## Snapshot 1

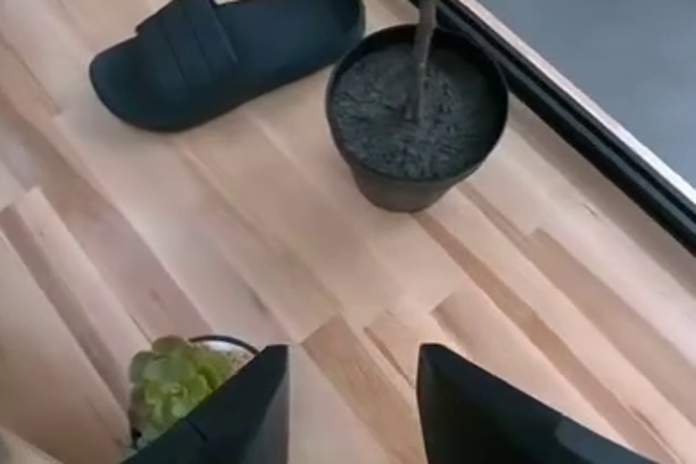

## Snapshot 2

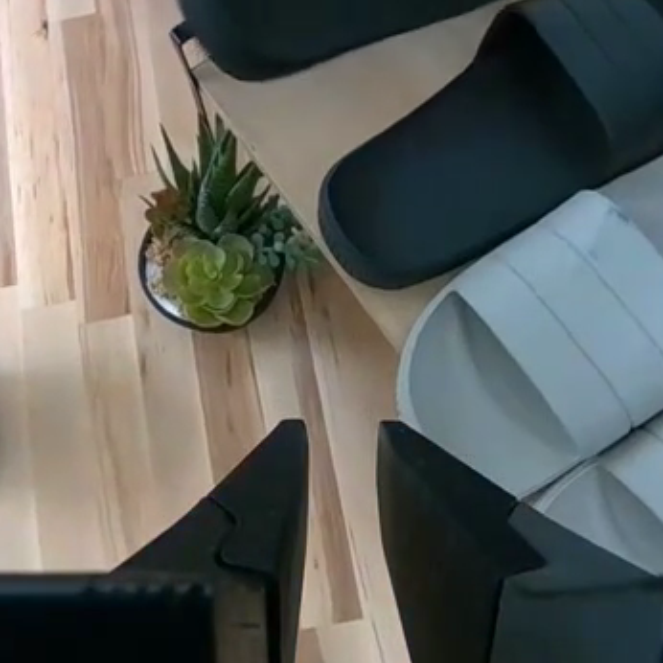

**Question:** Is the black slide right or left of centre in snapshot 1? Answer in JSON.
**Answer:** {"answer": "left"}

